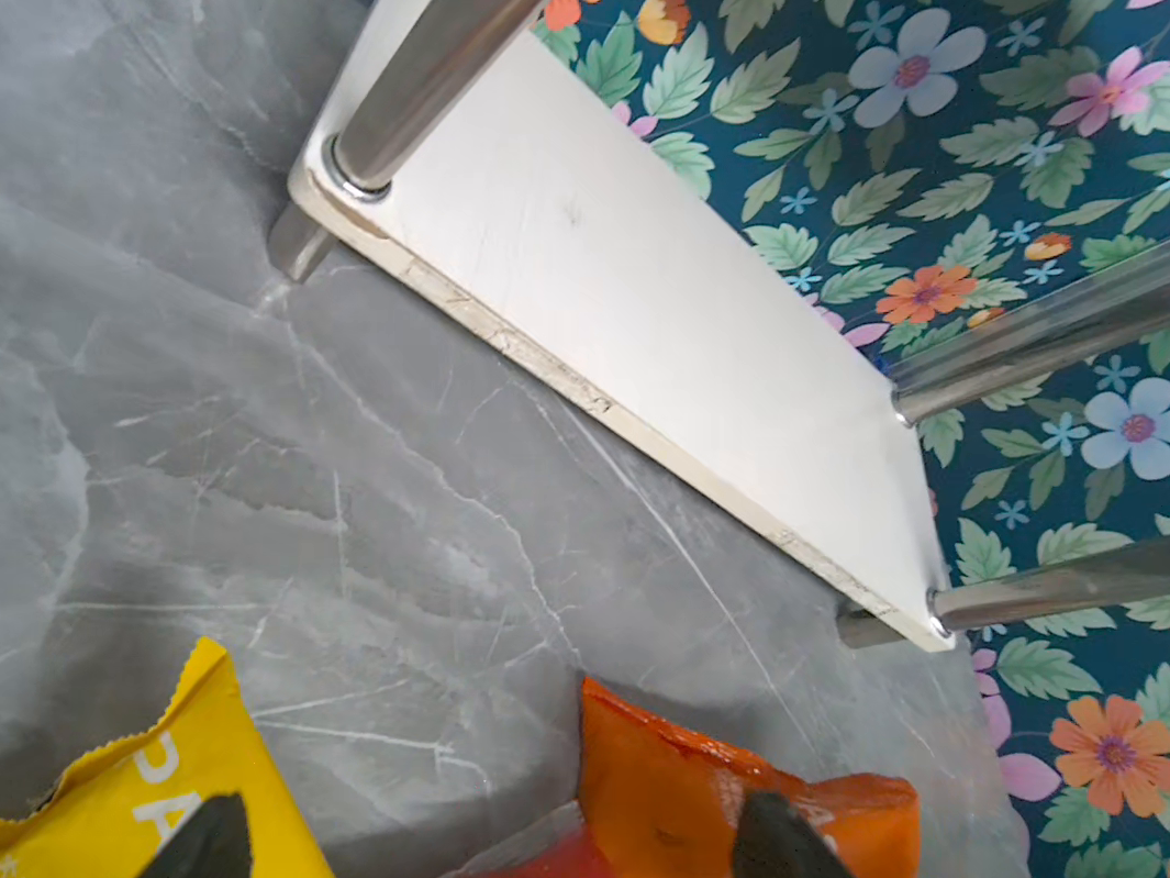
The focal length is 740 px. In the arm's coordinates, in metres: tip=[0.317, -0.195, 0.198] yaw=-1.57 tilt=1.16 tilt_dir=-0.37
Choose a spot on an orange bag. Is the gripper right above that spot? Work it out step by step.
Orange bag: pixel (666, 809)
Where the gripper would land: (106, 871)
Gap right in the image ≈ 0.206 m
Gap up in the image ≈ 0.024 m
Image right, in the arm's axes = (cos(yaw), sin(yaw)) = (cos(-1.57), sin(-1.57)) = (0.001, -1.000)
Image up, in the arm's axes = (-sin(yaw), cos(yaw)) = (1.000, 0.001)
Move = gap right * image right + gap up * image up = 0.206 * (0.001, -1.000) + 0.024 * (1.000, 0.001) = (0.024, -0.206) m
Goal = tip + move = (0.317, -0.195) + (0.024, -0.206) = (0.341, -0.401) m
Length of the move = sqrt(0.024^2 + (-0.206)^2) = 0.207 m
Lined up (within 0.02 m)? 0.207 >= 0.02, so no
